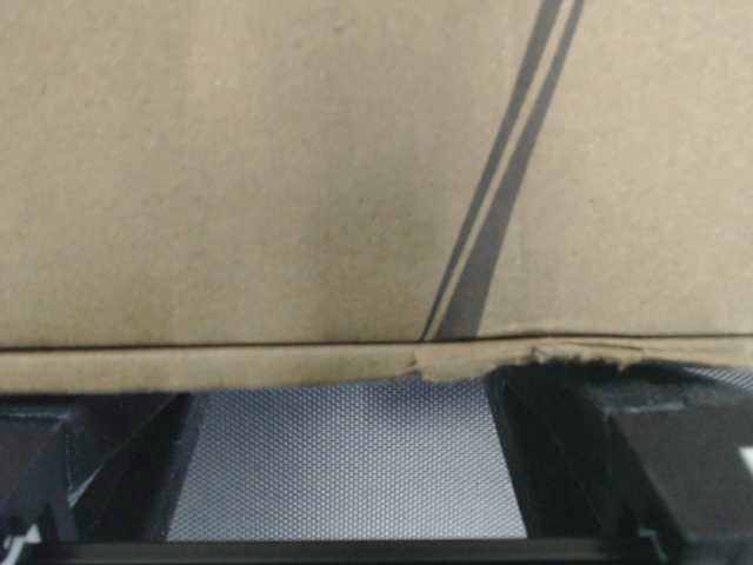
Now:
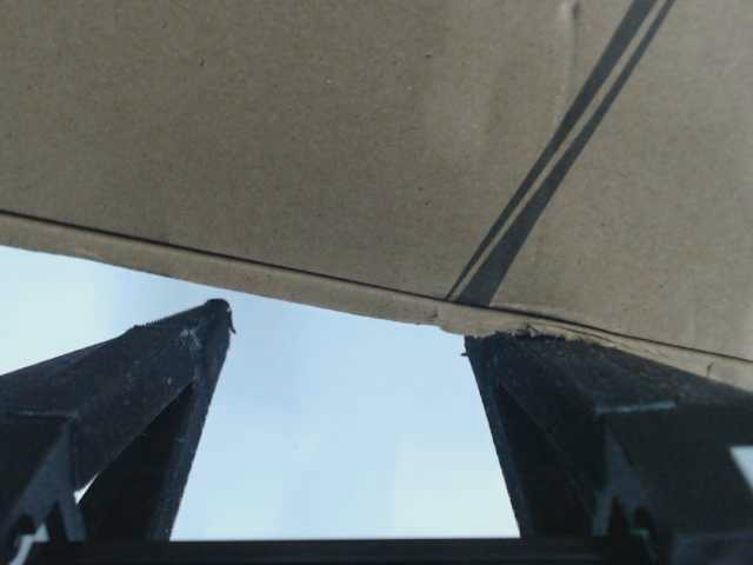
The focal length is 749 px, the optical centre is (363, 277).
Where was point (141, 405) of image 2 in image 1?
on the gripper
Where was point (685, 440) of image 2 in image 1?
on the gripper
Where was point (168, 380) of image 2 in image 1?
on the gripper
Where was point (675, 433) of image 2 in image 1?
on the gripper
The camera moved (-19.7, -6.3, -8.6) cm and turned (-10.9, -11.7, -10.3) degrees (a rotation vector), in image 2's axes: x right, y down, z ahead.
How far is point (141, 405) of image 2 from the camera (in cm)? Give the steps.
Same point in image 1: it moves with the camera, so can't triangulate
Depth by eye ≈ 10.9 cm
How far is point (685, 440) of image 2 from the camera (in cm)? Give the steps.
Same point in image 1: it moves with the camera, so can't triangulate
Depth by eye ≈ 8.2 cm
